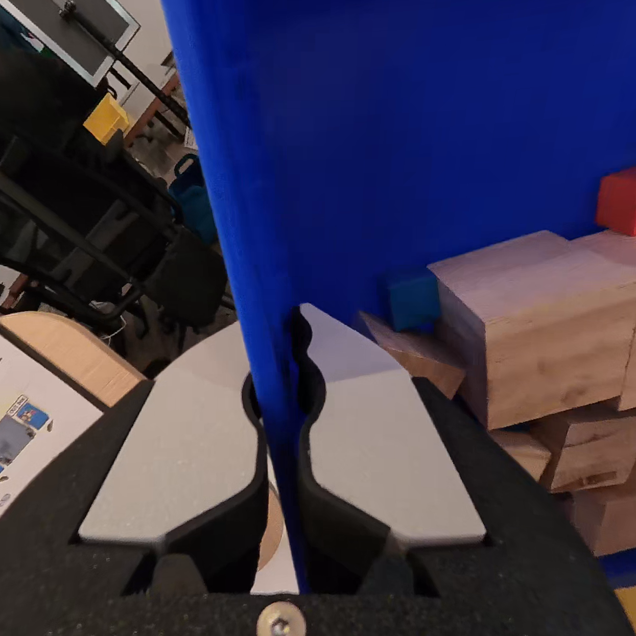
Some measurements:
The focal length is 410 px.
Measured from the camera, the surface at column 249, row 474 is 0.070 meters away.
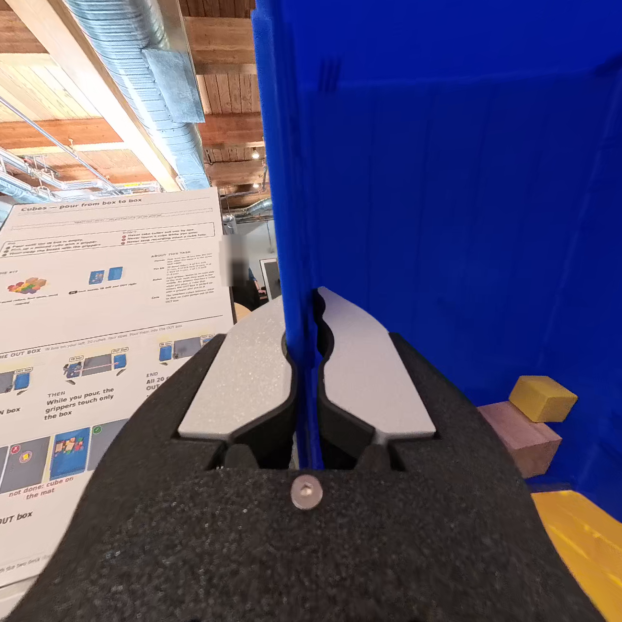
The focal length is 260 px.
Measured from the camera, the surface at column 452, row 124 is 0.155 meters away.
